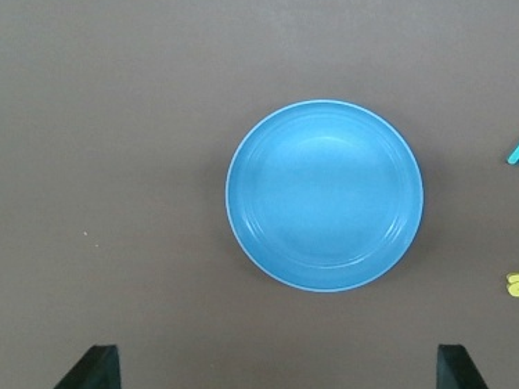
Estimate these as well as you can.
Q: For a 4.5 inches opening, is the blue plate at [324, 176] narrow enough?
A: no
